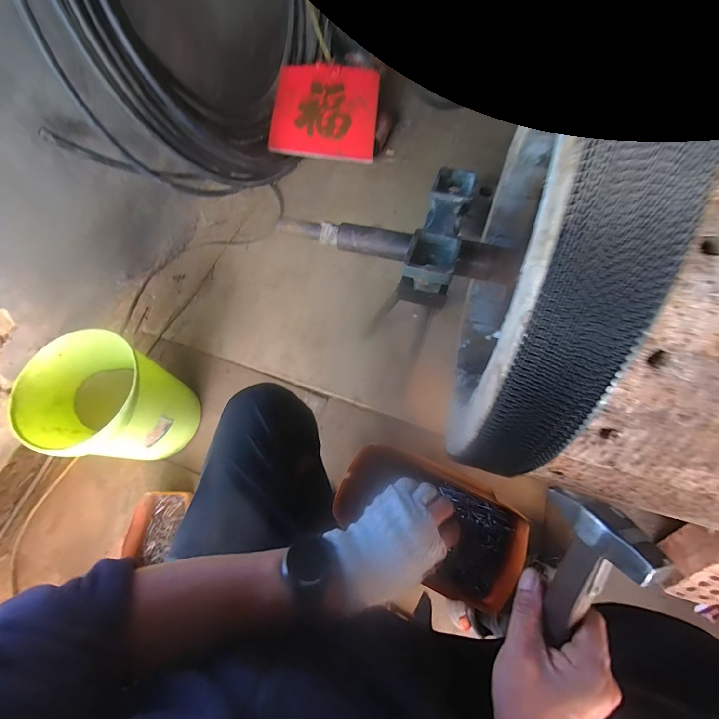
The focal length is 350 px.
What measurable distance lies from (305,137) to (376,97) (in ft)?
0.88

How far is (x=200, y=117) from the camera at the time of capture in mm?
1102

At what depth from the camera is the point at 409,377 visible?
885mm

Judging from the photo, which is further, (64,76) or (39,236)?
(39,236)

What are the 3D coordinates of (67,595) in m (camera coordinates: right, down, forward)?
(-0.223, 0.181, 0.266)

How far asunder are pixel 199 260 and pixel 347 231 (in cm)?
70.5

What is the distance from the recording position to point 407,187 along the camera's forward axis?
1.18 m

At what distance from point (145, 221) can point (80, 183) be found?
0.19m

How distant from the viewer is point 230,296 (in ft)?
3.40

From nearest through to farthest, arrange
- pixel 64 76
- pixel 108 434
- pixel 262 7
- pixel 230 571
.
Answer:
pixel 230 571, pixel 108 434, pixel 64 76, pixel 262 7

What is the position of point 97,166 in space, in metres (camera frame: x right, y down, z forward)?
(-0.657, -0.483, 0.871)

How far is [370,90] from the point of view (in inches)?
44.49

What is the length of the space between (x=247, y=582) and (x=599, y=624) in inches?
11.59

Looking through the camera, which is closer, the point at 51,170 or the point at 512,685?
the point at 512,685

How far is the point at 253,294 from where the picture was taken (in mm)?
1032

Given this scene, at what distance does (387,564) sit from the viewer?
32.7cm

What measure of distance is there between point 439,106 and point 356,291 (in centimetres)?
80.9

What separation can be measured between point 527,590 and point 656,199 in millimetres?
327

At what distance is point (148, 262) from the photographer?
1069 millimetres

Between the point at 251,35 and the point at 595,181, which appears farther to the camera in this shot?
the point at 251,35

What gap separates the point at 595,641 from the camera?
269 millimetres

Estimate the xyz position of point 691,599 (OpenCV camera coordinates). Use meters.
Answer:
(0.618, 0.446, 0.646)

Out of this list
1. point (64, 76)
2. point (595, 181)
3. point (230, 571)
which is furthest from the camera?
point (64, 76)
